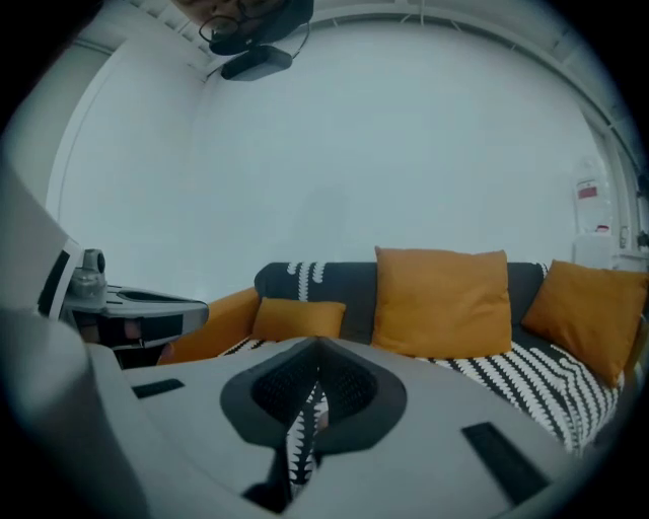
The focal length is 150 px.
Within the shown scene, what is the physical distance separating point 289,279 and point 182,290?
110.5 cm

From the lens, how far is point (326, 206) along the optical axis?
68.1cm

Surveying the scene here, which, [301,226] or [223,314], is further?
[301,226]

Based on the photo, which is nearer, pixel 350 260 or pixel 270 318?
pixel 270 318

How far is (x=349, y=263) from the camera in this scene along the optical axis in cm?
63.2

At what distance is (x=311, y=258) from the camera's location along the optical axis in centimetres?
70.7

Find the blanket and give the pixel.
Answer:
(549, 380)

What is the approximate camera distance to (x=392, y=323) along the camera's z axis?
1.397 feet

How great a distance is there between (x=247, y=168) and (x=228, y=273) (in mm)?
645

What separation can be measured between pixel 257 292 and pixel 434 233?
0.82 metres

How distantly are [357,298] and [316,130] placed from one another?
2.802ft

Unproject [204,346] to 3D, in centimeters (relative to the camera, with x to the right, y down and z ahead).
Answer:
(-38.1, 27.3, 37.5)

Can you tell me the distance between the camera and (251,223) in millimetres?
788

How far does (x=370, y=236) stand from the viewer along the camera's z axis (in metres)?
0.63

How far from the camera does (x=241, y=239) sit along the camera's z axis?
31.83 inches

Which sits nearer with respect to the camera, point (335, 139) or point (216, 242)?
point (335, 139)

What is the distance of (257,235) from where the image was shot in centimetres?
78.1

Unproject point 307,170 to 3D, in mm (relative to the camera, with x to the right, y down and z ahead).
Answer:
(-81, -447, 696)
